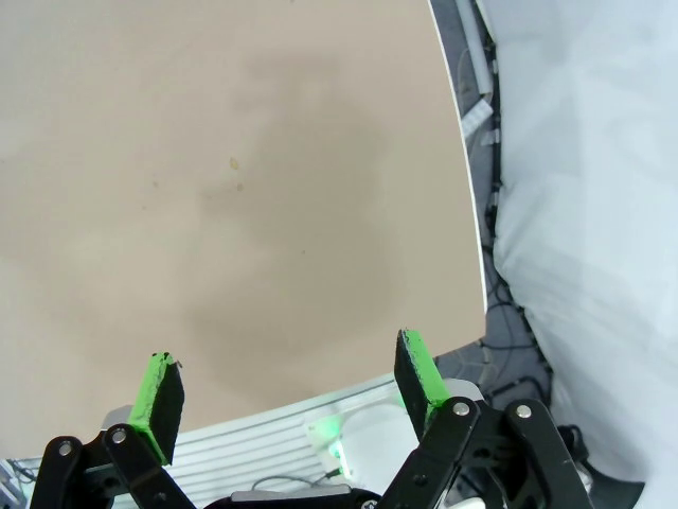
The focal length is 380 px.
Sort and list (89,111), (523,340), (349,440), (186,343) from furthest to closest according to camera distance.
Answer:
1. (523,340)
2. (349,440)
3. (186,343)
4. (89,111)

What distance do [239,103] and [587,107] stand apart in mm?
931

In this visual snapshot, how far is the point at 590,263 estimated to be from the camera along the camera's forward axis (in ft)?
3.308

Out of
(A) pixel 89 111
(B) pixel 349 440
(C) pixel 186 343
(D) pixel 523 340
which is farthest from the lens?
(D) pixel 523 340

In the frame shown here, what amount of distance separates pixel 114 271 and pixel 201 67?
237mm

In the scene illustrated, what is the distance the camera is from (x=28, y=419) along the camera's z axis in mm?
439

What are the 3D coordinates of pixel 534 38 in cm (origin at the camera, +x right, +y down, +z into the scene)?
(58.2, -66.6, 90.1)

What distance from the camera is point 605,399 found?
1058mm

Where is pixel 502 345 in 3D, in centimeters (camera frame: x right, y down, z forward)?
(71.9, 36.6, 156.1)

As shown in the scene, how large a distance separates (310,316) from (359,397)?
0.289 metres

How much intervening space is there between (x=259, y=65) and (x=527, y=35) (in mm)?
1020

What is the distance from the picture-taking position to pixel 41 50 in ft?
0.905

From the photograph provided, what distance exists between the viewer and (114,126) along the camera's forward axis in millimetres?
323

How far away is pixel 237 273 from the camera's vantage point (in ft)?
1.287

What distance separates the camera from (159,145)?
0.336 meters

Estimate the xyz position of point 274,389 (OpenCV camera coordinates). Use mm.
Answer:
(-80, 158, 452)

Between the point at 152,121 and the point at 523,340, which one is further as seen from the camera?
the point at 523,340

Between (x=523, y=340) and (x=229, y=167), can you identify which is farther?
(x=523, y=340)

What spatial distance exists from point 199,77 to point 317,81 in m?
0.112

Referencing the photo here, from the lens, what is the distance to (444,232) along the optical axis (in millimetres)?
402

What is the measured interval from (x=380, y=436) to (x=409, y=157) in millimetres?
471

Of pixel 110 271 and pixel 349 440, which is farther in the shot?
pixel 349 440

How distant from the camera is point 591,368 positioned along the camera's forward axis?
3.652 feet
